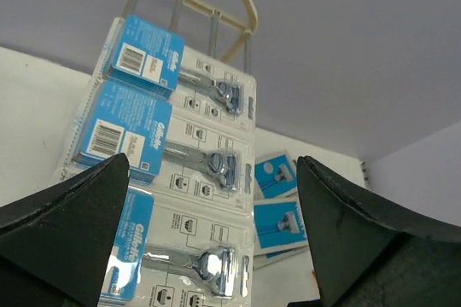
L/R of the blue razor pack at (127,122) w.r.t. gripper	left
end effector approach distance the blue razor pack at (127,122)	10.8 cm
